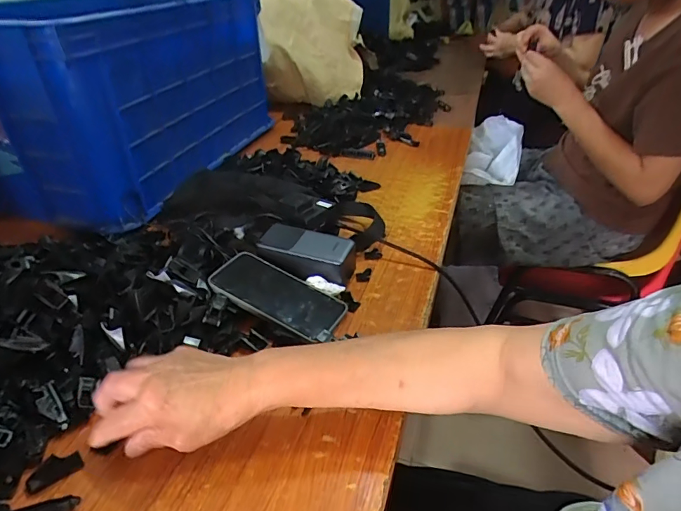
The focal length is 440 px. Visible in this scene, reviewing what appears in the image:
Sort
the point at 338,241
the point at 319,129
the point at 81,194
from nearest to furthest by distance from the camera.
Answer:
the point at 338,241, the point at 81,194, the point at 319,129

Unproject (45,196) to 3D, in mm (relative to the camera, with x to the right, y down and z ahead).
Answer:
(-473, -94, 702)

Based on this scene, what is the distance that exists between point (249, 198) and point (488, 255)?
0.653 meters

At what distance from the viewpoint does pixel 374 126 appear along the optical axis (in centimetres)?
112.6

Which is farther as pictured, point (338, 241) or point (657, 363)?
point (338, 241)

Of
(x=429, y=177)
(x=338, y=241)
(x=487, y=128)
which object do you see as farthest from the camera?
(x=487, y=128)

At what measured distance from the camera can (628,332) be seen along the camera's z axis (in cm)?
25.7

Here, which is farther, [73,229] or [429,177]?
[429,177]

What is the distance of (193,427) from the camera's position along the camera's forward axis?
0.357 meters

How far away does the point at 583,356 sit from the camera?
0.281m

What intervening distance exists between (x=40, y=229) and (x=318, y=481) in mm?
628

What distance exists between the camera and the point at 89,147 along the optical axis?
630 millimetres

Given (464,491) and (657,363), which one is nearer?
(657,363)

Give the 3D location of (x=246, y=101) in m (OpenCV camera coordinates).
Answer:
(-0.209, -0.343, 0.977)

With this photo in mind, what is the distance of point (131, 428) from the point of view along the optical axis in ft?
1.166

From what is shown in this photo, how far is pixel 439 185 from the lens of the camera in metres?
0.874

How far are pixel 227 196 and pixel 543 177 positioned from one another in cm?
77.7

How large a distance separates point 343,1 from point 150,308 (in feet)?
3.283

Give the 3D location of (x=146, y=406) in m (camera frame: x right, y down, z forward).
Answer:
(-0.154, 0.120, 0.348)

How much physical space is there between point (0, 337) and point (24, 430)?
0.088 metres

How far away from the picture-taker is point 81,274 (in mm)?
480

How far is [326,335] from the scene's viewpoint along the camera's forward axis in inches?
19.53

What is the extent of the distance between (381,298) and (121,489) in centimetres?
34.2
